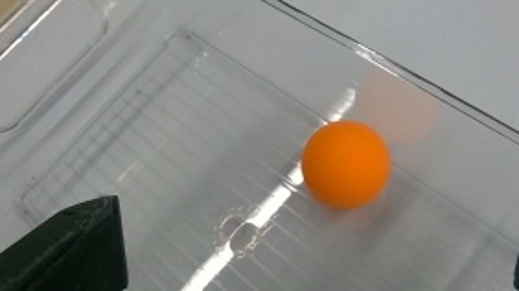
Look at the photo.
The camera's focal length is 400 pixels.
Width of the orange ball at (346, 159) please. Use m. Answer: 0.039 m
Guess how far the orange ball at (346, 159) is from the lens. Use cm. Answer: 17.3 cm
